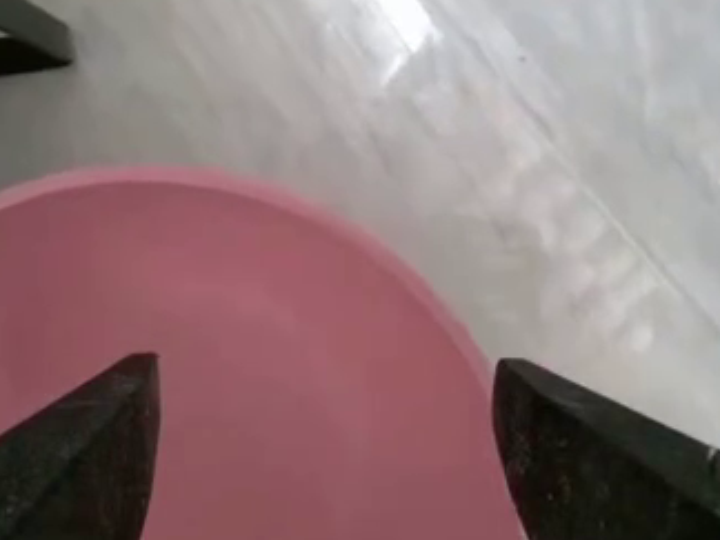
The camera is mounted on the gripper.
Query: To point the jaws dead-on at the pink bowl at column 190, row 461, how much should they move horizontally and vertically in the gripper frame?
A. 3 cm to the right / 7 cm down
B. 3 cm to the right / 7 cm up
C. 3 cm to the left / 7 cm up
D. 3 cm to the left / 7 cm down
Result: D. 3 cm to the left / 7 cm down
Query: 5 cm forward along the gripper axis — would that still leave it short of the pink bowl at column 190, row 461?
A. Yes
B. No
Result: A. Yes
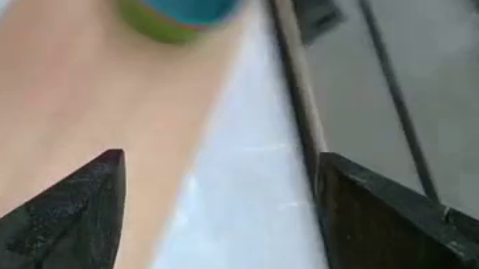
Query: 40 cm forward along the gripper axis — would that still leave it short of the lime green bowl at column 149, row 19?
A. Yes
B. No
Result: B. No
